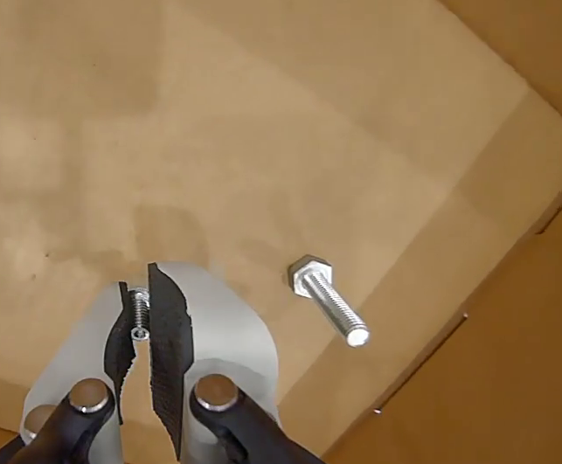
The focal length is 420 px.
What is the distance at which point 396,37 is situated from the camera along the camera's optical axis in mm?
136

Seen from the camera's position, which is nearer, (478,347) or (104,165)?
(104,165)

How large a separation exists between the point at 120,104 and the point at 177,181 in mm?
28

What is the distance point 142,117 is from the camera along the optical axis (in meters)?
0.12

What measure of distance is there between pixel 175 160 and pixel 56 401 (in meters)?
0.08

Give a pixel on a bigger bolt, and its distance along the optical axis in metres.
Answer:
(328, 301), 0.135 metres

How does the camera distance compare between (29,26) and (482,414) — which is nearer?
(29,26)

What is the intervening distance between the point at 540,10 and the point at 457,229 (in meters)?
0.07

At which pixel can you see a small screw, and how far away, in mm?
(137, 319), 117 mm

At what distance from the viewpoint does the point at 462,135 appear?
155mm

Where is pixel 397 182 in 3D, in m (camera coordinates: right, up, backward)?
(0.036, 0.016, -0.153)

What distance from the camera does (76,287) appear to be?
0.426 ft

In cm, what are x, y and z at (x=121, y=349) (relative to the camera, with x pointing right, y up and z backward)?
(-4.2, -3.0, -10.1)

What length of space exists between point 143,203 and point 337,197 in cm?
6.4

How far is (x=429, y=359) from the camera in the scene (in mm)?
183

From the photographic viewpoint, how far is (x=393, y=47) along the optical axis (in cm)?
13.7

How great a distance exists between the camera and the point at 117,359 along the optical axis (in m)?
0.10

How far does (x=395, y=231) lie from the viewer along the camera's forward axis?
0.16m

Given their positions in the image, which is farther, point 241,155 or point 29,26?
point 241,155
